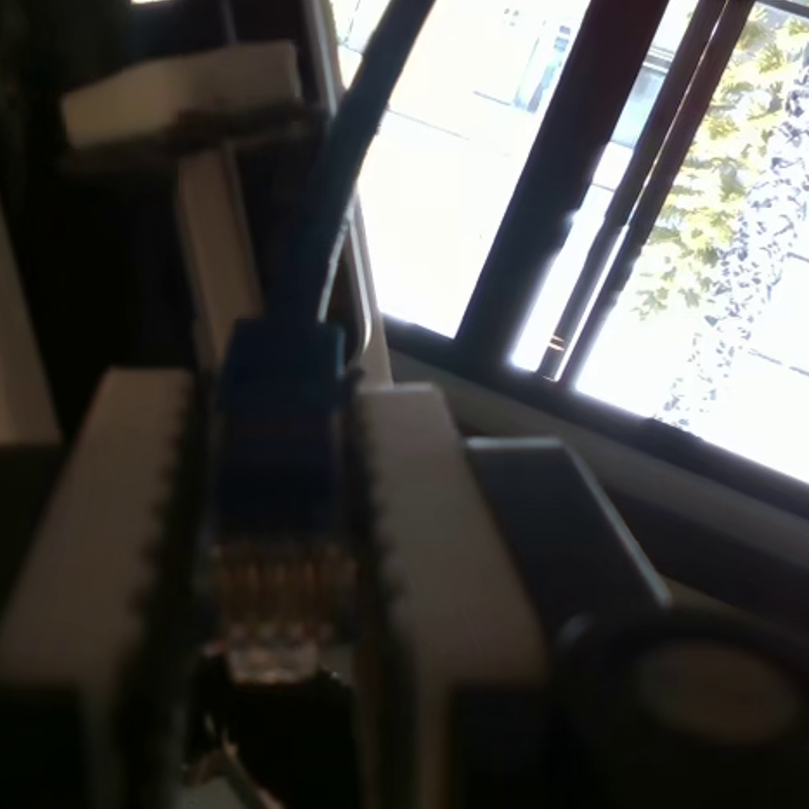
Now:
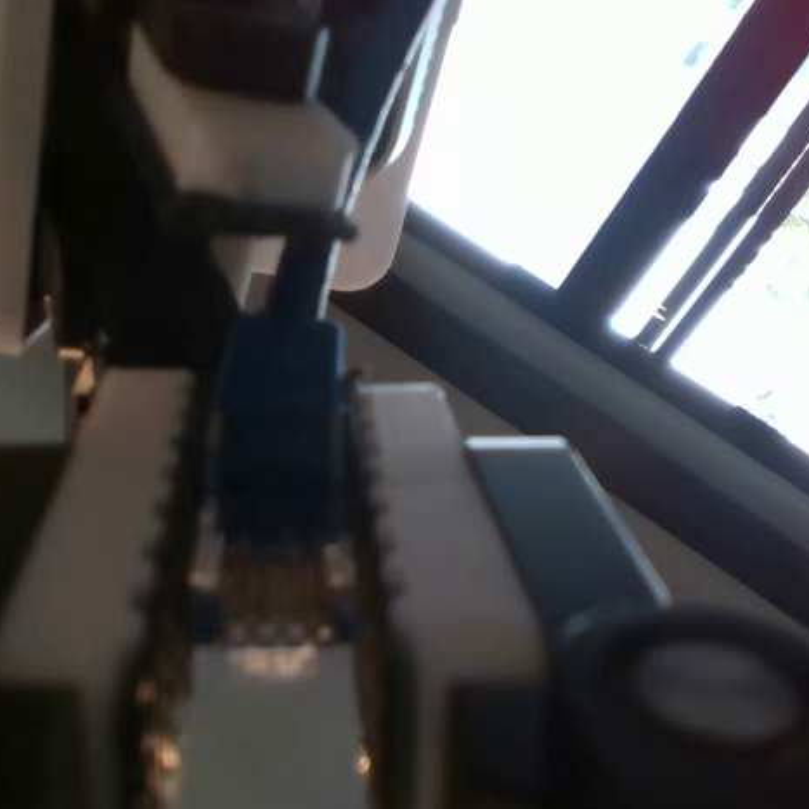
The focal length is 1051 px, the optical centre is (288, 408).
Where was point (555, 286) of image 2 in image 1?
[451, 336]
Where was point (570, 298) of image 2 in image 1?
[468, 345]
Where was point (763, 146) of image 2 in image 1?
[613, 169]
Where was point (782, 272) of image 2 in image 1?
[659, 283]
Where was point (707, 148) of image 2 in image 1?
[563, 181]
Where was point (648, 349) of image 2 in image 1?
[551, 378]
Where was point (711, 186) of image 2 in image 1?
[573, 217]
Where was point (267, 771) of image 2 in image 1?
out of view
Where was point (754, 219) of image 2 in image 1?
[621, 238]
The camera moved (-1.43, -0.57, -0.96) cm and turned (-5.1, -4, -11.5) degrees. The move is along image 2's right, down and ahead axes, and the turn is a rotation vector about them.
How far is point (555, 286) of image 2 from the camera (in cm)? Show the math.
In image 1: (451, 336)
Lens distortion: small
Without the rotation = (451, 336) rotated by (5.1, 4, 11.5) degrees = (549, 282)
Parallax in x = 549 - 555 = -6 px, too small to triangulate
Depth by eye ≈ 260.8 cm
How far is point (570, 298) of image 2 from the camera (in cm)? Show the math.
In image 1: (468, 345)
Lens distortion: small
Without the rotation = (468, 345) rotated by (5.1, 4, 11.5) degrees = (565, 295)
Parallax in x = 565 - 570 = -5 px, too small to triangulate
Depth by eye ≈ 258.7 cm
